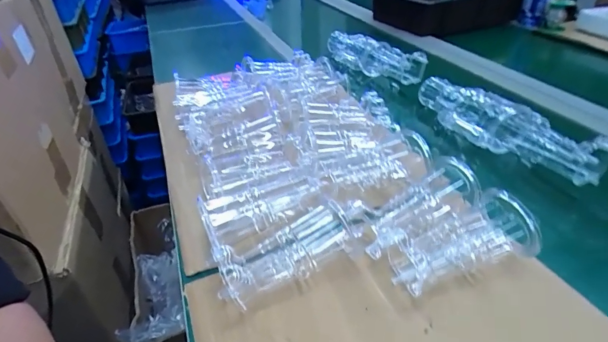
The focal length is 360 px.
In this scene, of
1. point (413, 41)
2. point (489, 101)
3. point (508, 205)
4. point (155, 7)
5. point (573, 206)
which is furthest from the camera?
point (155, 7)

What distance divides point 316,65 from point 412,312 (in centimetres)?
48.9

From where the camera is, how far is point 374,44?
733mm

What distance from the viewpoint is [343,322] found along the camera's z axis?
0.313m

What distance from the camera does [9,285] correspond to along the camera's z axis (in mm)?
290

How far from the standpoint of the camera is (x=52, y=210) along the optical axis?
0.543m

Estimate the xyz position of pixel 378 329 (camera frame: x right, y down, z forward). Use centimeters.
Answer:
(6.4, 13.7, 30.8)

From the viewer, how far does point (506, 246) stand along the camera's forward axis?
0.339 m

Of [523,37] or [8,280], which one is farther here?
[523,37]

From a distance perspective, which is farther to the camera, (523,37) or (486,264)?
(523,37)

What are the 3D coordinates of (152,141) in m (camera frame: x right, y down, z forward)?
(-0.452, -0.088, 1.061)

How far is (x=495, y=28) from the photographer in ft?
3.308

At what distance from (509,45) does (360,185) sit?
85.9cm

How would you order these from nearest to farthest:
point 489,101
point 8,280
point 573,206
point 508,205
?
point 8,280
point 508,205
point 573,206
point 489,101

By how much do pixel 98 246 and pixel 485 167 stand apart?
0.704 metres

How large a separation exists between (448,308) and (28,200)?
534 millimetres

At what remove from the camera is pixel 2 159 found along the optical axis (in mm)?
447

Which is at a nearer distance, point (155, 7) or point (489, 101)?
point (489, 101)

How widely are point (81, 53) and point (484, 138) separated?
1.121 meters

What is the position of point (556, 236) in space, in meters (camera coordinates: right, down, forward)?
(0.318, 0.083, 0.449)

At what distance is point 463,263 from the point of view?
33.4 centimetres

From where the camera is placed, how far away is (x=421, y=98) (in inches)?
24.99

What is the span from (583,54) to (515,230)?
2.955 ft
